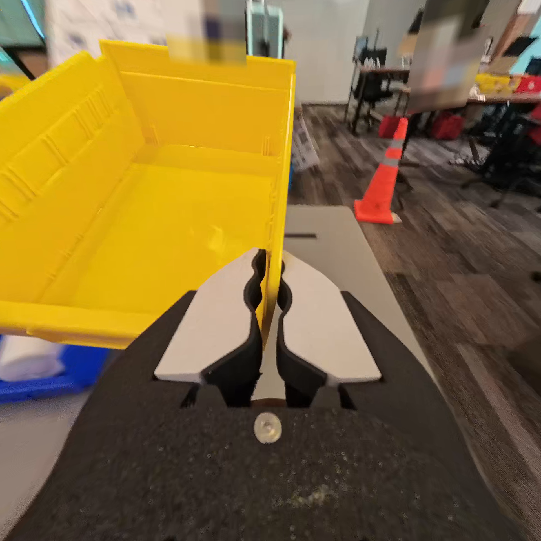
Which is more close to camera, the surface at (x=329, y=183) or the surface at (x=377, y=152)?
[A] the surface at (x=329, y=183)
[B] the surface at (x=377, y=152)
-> [A] the surface at (x=329, y=183)
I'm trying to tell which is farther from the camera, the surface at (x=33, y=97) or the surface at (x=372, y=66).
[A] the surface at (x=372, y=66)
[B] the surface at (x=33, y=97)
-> [A] the surface at (x=372, y=66)
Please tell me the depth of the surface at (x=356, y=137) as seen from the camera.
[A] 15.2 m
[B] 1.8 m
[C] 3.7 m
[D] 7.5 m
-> [C] 3.7 m
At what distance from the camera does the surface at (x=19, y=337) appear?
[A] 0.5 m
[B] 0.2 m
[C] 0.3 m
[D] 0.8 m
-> [C] 0.3 m
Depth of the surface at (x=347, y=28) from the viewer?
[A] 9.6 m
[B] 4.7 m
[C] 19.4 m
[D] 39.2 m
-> [B] 4.7 m
